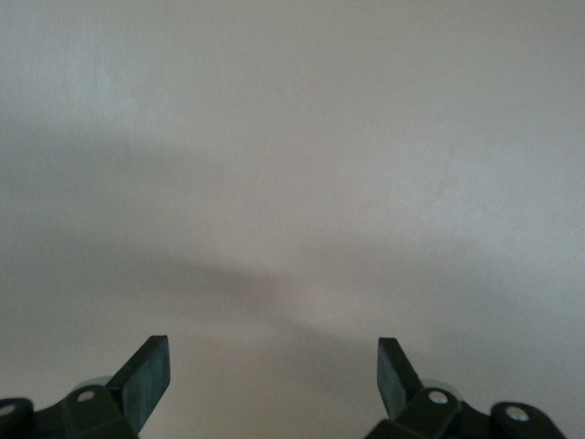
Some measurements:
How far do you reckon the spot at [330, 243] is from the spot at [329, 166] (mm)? 50
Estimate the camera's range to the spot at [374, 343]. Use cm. 24.3
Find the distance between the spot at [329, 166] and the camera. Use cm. 22.5
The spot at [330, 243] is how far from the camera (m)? 0.232
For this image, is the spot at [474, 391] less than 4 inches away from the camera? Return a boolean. false
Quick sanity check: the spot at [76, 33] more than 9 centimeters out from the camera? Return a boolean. true
